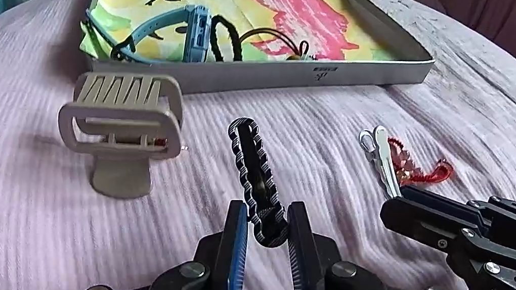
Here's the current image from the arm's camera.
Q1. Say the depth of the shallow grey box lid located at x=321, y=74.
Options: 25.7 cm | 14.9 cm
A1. 25.7 cm

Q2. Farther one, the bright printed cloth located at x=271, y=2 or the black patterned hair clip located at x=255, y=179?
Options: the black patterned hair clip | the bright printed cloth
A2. the bright printed cloth

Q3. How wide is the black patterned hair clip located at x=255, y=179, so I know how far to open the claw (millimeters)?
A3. 13 mm

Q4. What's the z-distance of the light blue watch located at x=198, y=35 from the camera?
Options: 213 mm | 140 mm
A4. 213 mm

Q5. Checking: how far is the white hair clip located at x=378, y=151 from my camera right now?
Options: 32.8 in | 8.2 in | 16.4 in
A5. 8.2 in

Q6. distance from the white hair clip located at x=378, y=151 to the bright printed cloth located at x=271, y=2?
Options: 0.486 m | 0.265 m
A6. 0.265 m

